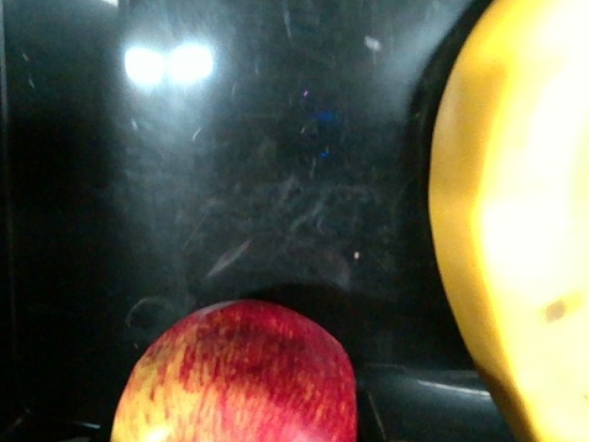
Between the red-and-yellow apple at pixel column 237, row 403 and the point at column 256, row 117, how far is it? About 8.6 cm, straight-line.
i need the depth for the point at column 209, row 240 Looks like 16.4 cm.
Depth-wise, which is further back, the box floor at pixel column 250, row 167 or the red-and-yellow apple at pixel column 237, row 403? Looks like the box floor.
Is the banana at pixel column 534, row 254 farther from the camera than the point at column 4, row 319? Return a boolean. false
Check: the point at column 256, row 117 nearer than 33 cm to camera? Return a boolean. true
